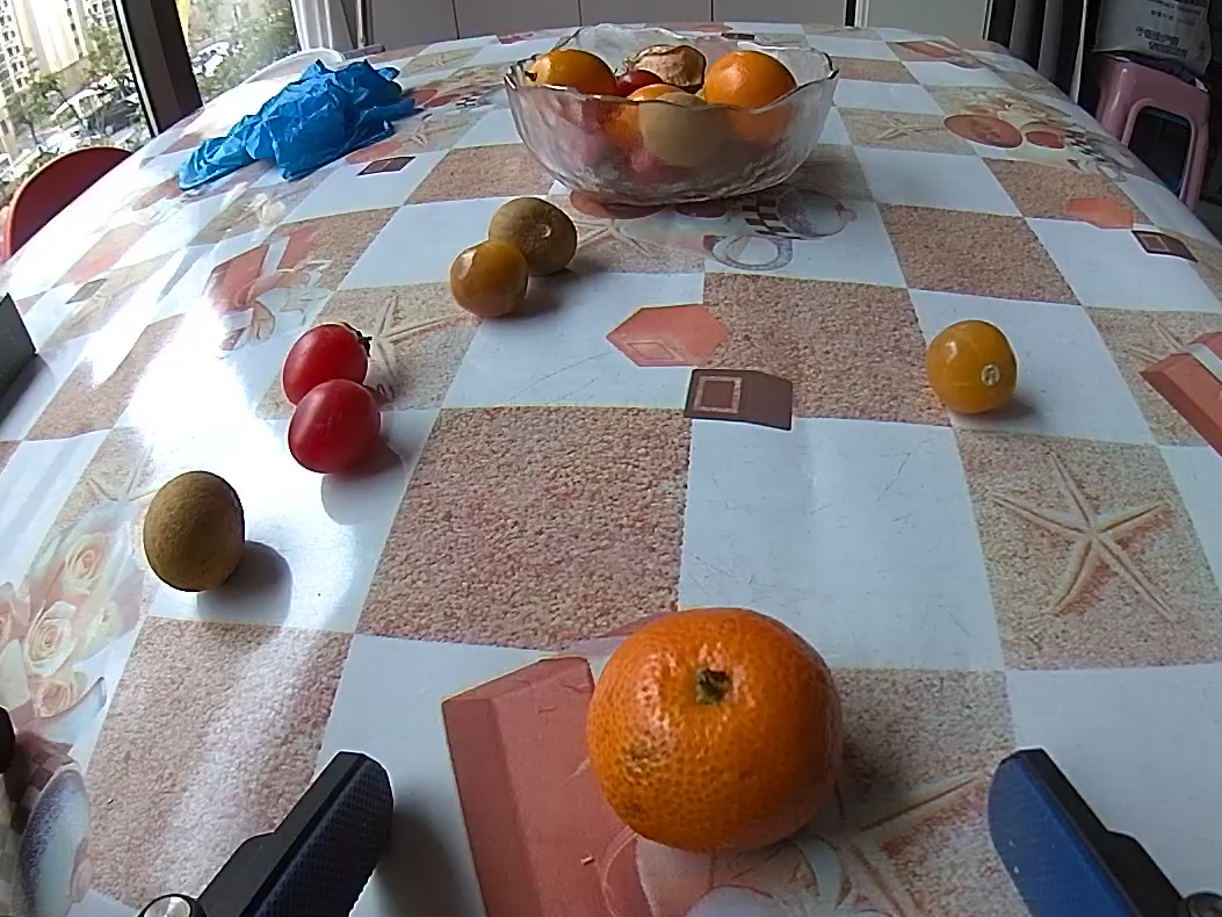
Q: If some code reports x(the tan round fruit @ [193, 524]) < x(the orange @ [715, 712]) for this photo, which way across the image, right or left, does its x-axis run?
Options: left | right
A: right
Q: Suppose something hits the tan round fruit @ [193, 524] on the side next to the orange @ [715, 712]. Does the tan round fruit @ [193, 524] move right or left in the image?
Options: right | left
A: left
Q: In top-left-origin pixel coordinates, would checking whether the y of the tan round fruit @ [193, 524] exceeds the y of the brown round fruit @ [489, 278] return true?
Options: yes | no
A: yes
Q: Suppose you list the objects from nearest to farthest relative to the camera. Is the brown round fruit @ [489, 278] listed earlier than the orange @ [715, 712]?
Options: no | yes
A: no
